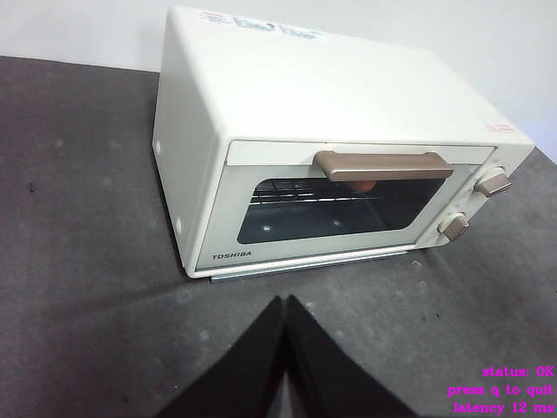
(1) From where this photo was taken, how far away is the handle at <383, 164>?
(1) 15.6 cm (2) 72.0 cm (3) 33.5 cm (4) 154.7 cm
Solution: 3
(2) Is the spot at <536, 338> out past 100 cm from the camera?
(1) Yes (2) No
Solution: 2
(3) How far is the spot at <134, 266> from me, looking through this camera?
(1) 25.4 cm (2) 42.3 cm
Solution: 2
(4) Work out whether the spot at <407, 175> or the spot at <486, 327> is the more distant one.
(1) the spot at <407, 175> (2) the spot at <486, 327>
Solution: 2
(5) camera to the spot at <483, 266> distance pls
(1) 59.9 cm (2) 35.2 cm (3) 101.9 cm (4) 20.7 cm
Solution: 1
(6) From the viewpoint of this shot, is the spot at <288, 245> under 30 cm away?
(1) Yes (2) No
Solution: 2
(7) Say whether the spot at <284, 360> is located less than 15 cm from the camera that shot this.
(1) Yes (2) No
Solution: 1
